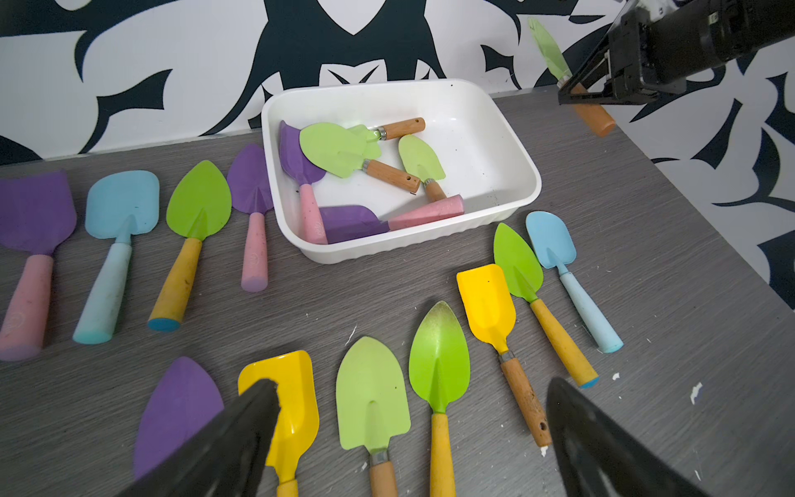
Looking at this image, if the gripper moves 0.15 m forward, will the fingertips stop short of the pink shovel handle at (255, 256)?
Answer: yes
To end up at the pale blue shovel at (550, 239), should the lime green shovel at (374, 418) be nudged left or right?
Answer: right
With respect to the lime green shovel at (374, 418), what is the relative position of the pink shovel handle at (255, 256) along the camera's left/right, up/down and forward/back axes? Give it in metres.
Answer: left 0.140 m; up 0.154 m; forward 0.032 m
Thinking about the lime green shovel at (374, 418), would the pale blue shovel at (550, 239) need to go farther away from the camera or closer to the camera to end up in the same spot?
Answer: closer
Which way, up or down in the image, would the pale blue shovel at (550, 239) have to slide to end up at the lime green shovel at (374, 418)?
Answer: down
